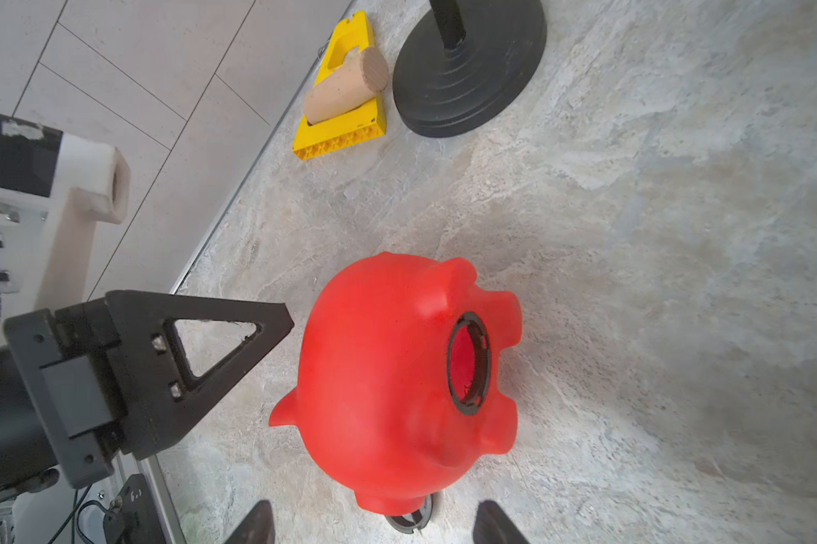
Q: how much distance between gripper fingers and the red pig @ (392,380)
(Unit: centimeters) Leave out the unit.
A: 4.9
